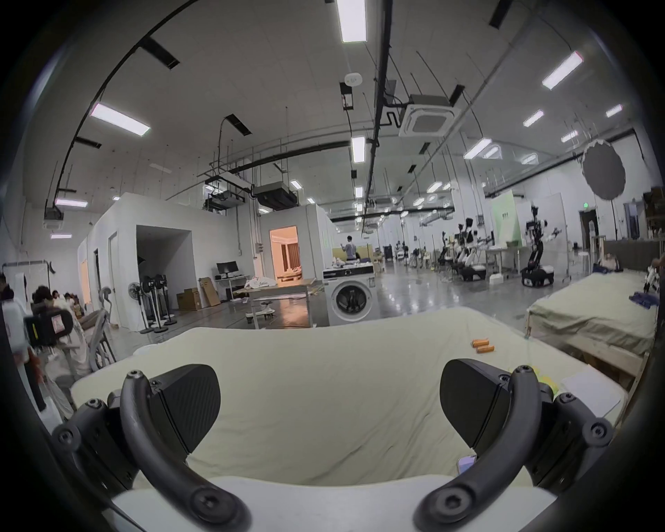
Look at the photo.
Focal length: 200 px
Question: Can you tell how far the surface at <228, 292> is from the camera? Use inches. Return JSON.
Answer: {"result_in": 236.3}

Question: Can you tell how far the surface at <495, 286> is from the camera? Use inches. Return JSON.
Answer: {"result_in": 124.8}

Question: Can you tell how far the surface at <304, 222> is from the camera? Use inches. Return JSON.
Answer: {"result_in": 287.4}

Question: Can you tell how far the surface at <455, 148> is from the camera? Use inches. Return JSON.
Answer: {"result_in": 225.3}

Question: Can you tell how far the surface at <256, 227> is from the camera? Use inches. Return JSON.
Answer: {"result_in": 283.0}

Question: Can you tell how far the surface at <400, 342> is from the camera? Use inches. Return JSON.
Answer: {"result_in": 31.8}

